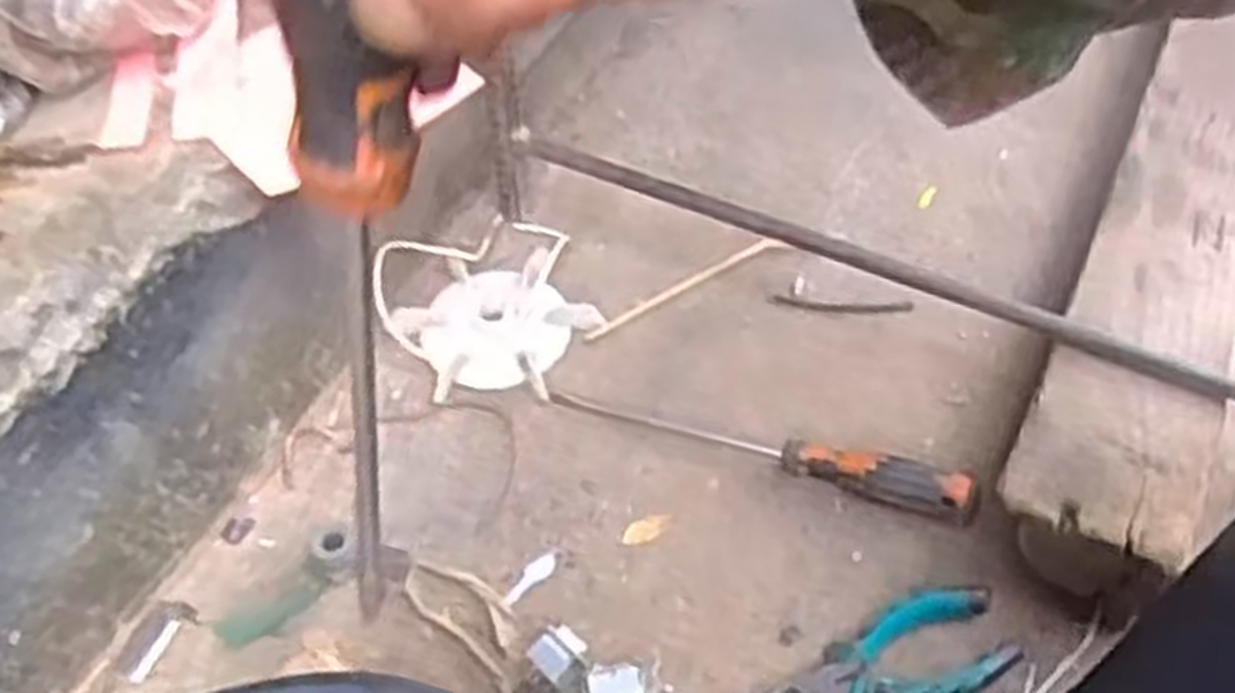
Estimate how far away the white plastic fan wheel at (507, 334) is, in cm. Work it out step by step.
Edges: (434, 403), (598, 309)
Actual size parallel to the image plane: about 11.8 cm
Size in the image = sqrt((598 - 434)^2 + (403 - 309)^2) = 189 px
Focal length: about 1250 px
Distance = focal length * actual size / size in the image = 1250 * 11.8 / 189 = 78.0 cm
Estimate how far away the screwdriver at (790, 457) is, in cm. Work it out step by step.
Edges: (549, 395), (974, 503)
Actual size parallel to the image plane: about 25.1 cm
Size in the image = sqrt((974 - 549)^2 + (503 - 395)^2) = 439 px
Distance = focal length * actual size / size in the image = 1250 * 25.1 / 439 = 71.5 cm
